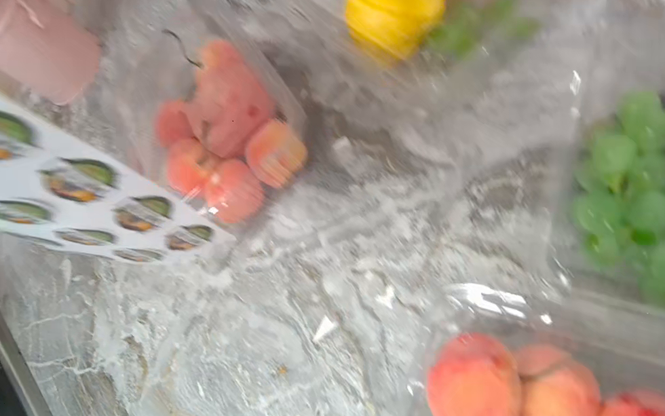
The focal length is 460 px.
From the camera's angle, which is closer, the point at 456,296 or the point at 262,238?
the point at 456,296

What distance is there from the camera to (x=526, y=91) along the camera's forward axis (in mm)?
309

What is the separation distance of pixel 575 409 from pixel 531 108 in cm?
18.3

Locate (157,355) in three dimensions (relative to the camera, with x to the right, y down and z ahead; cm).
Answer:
(-14.8, 11.7, 37.3)

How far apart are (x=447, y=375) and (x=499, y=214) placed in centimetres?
11.9

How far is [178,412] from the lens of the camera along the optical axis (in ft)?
1.14

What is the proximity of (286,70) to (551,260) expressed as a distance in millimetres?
265

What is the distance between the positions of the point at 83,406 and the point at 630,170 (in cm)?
44.1

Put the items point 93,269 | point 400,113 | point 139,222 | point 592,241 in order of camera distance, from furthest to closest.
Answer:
point 93,269
point 400,113
point 139,222
point 592,241

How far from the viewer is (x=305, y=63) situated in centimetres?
40.7

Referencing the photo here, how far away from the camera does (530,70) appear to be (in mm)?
313

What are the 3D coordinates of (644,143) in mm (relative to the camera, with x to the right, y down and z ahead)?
(149, -28, 221)

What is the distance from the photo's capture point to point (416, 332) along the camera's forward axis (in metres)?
0.29

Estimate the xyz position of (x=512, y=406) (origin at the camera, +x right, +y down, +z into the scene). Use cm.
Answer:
(7.8, 8.1, 19.3)

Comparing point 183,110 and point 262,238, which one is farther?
point 183,110

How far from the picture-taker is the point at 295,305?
33.2 cm

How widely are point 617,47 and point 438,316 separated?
0.629ft

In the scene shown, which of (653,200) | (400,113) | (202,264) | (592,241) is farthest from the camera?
(202,264)

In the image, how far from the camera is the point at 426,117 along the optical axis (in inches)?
13.24

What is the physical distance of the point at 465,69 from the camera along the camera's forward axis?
33.5 cm

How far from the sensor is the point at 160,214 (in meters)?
0.26

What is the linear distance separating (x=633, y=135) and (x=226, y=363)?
29.4cm

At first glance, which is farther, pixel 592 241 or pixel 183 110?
pixel 183 110
